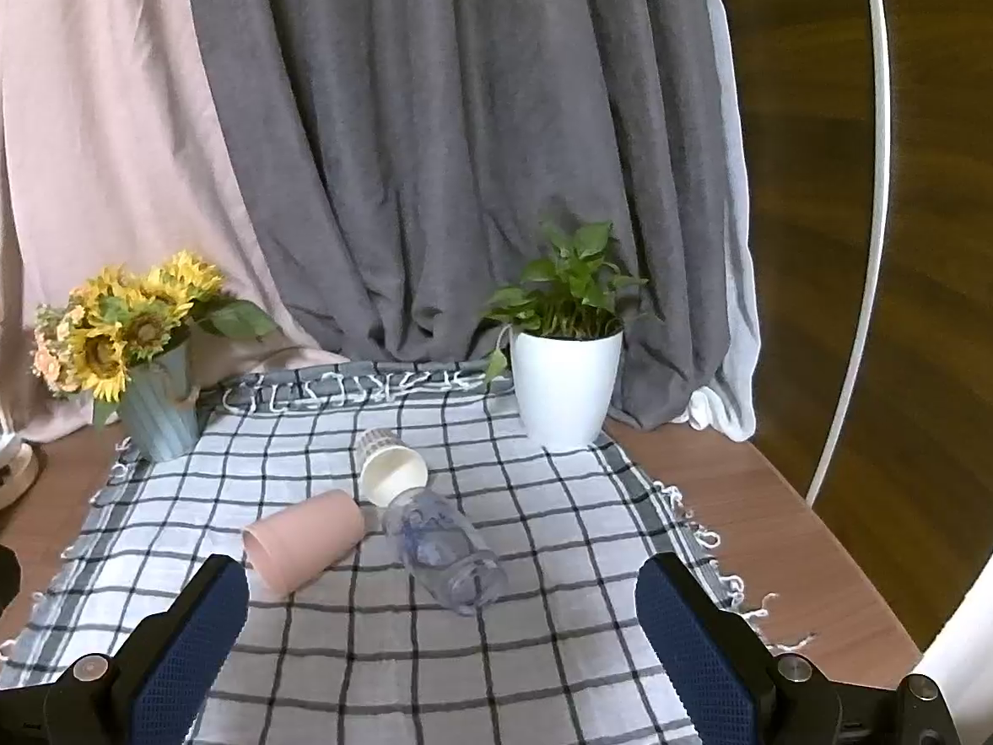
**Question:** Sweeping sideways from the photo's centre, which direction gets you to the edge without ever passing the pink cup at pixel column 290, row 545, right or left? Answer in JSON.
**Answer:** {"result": "right"}

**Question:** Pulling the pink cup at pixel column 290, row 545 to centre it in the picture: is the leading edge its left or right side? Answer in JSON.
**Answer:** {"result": "right"}

